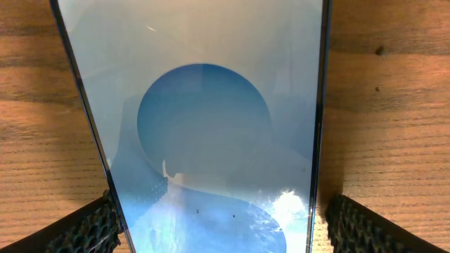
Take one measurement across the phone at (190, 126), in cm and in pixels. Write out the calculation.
Physical size ≈ 8.2 cm
Edges: (91, 126), (320, 126)
Size in the image = 320 - 91 = 229 px
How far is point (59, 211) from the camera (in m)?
0.098
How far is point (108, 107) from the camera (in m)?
0.077
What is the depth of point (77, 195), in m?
0.095
